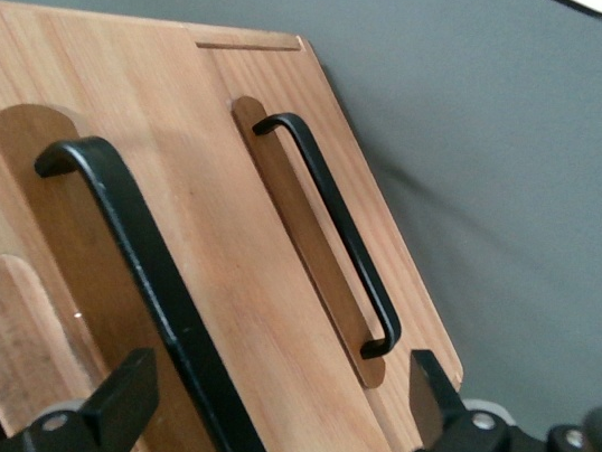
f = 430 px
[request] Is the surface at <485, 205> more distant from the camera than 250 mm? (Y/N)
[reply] Y
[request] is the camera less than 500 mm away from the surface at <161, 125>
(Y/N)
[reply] Y
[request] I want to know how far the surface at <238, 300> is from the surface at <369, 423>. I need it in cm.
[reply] 11.4 cm
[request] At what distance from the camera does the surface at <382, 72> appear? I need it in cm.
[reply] 35.2 cm
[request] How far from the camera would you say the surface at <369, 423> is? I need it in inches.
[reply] 10.1 in
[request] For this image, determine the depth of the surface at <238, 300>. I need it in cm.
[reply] 21.5 cm
